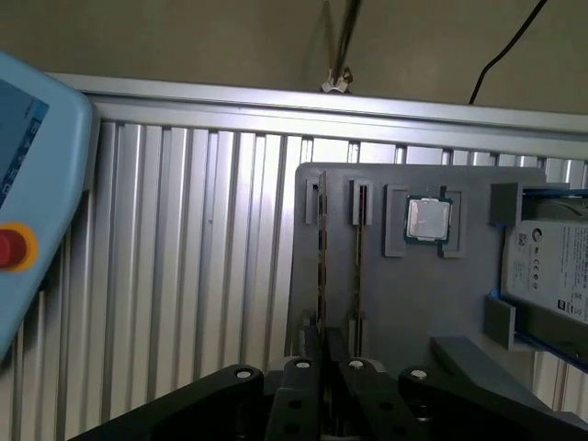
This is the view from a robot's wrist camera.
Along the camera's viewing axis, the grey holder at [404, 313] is 303 mm out.
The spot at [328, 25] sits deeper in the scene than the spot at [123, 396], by 650 mm.
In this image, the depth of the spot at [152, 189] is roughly 305 mm.
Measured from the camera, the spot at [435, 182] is 296 mm away.
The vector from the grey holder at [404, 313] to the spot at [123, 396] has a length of 254 mm.
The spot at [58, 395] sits 314 mm from the camera.
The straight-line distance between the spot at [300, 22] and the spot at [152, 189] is 843 mm.
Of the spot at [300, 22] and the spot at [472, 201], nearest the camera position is the spot at [472, 201].
